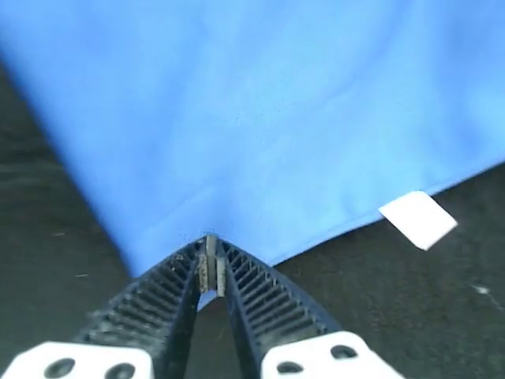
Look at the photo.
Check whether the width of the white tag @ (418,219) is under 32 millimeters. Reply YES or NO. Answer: YES.
